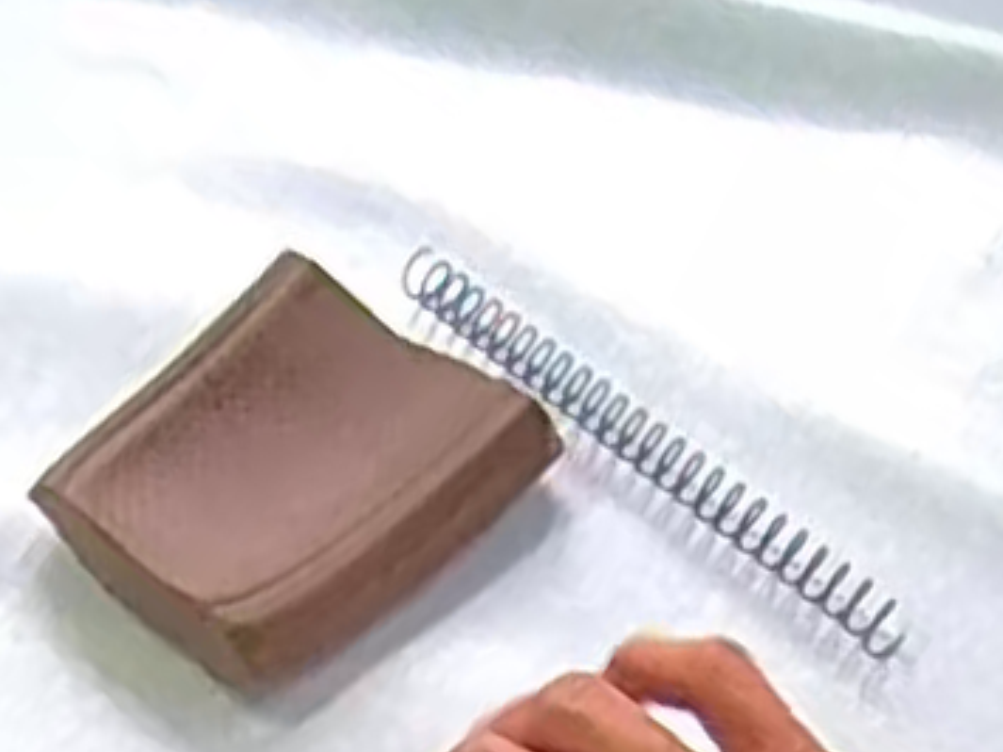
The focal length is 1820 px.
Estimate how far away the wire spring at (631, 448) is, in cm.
42.0
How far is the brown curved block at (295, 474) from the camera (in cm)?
41.0
